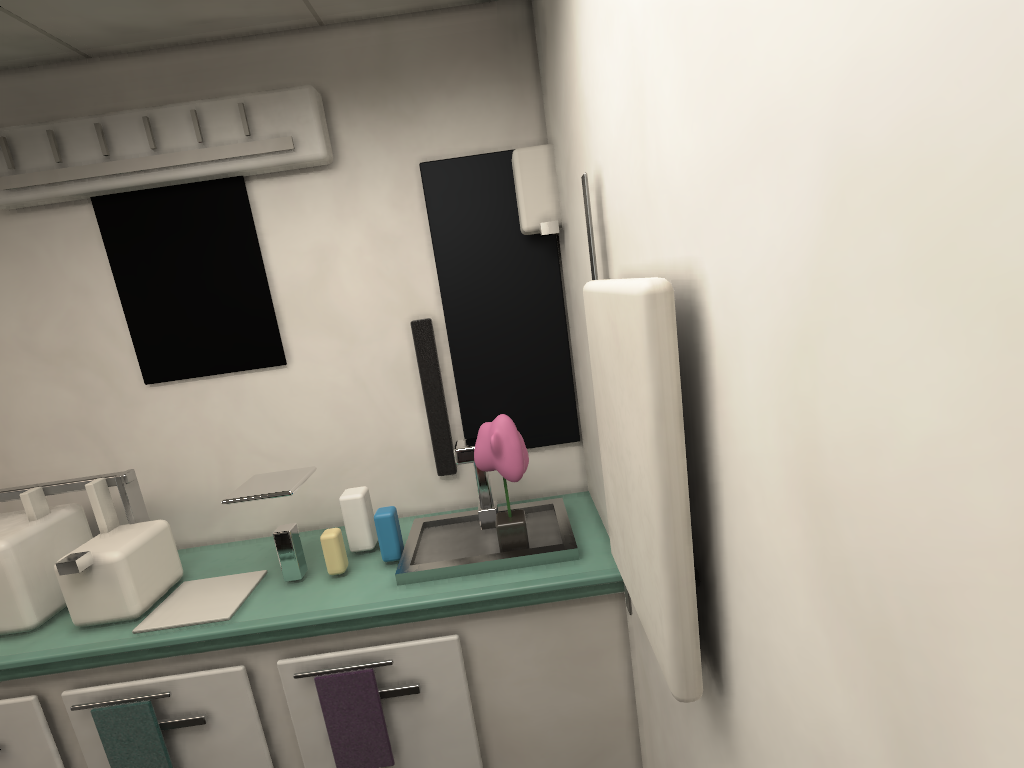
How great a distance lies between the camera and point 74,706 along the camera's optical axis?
1487 millimetres

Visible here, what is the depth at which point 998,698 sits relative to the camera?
0.291m

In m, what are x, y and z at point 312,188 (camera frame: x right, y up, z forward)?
(-0.721, 0.707, 1.808)

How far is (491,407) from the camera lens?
6.447 feet

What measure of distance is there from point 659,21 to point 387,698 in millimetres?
1795

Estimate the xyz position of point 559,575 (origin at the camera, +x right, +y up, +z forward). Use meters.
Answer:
(0.143, -0.578, 1.510)

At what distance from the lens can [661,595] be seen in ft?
2.413

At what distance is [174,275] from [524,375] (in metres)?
1.344

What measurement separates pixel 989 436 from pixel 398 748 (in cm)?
183.7

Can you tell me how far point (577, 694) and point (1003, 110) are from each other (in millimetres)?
1770

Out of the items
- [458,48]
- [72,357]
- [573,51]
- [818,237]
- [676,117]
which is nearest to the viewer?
[818,237]

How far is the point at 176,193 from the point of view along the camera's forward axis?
5.853 ft

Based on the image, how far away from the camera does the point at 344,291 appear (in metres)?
1.883

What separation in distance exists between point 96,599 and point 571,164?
1951 millimetres

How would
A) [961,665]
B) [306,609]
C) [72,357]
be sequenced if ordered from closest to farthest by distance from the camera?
[961,665] < [306,609] < [72,357]

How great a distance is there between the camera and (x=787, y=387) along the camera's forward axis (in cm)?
46.7

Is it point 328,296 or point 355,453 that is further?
point 355,453

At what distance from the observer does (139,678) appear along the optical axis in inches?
60.89

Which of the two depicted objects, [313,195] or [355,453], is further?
[355,453]

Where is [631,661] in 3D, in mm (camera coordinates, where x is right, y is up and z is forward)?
(379, -881, 1588)

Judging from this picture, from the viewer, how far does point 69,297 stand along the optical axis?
6.093 ft

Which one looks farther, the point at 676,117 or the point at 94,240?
the point at 94,240

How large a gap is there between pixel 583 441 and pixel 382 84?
58.96 inches
